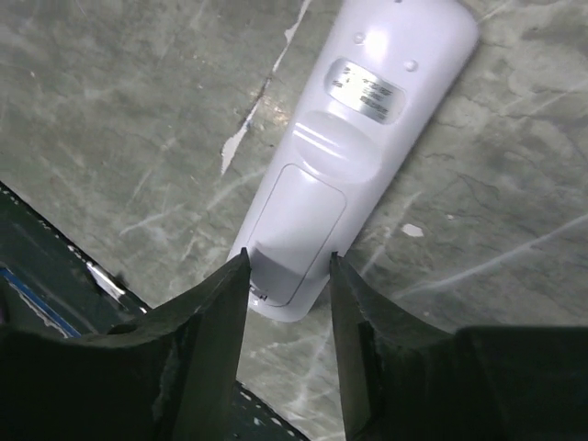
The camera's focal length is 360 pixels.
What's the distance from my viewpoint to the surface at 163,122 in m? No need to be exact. Looks like 0.17 m.
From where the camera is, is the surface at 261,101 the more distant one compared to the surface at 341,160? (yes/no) yes
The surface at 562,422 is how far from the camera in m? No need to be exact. Approximately 0.03 m.
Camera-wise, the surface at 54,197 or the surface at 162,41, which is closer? Pretty sure it's the surface at 162,41.
